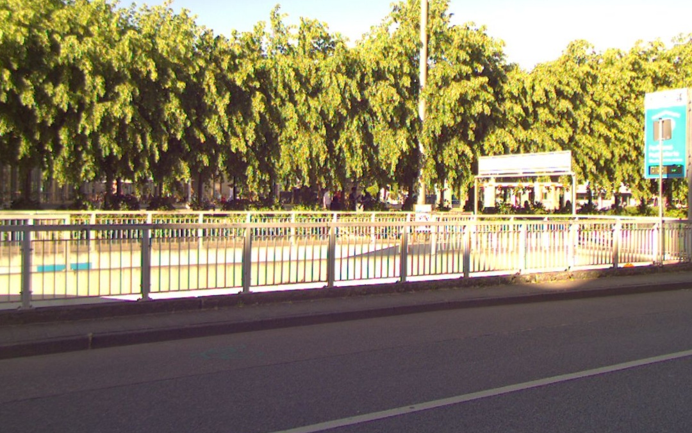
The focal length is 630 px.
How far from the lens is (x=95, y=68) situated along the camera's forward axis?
17.5 m

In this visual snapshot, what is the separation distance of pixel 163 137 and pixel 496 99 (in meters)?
12.3

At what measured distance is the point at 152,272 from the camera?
1170 centimetres

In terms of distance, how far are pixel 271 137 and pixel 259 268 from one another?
29.5ft

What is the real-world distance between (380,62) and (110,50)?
29.2ft

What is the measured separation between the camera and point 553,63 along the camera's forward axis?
2429 centimetres

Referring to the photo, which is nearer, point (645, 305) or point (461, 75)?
point (645, 305)

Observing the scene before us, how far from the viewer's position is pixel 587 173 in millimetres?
24461

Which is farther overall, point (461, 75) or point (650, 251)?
point (461, 75)

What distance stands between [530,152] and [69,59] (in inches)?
562

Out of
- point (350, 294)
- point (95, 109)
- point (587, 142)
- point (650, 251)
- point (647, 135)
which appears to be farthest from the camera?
point (587, 142)

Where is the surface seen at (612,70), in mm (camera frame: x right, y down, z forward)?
(10263, -5435, 24607)

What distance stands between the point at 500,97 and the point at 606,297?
14.8m

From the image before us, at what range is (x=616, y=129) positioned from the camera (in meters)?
24.4

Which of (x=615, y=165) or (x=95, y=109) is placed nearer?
(x=95, y=109)

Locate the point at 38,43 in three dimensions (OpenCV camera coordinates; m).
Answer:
(-8.78, -4.73, 17.42)

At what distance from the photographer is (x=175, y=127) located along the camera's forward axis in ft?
61.3

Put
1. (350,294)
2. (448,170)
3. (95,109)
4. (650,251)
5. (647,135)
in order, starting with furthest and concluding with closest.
1. (448,170)
2. (95,109)
3. (647,135)
4. (650,251)
5. (350,294)

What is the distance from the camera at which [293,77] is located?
20.6m

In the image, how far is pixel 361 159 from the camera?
2107 centimetres

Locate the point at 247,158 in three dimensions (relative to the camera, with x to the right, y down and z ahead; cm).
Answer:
(-328, -185, 2079)

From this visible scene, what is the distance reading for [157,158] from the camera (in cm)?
1948

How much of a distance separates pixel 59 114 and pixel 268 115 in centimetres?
659
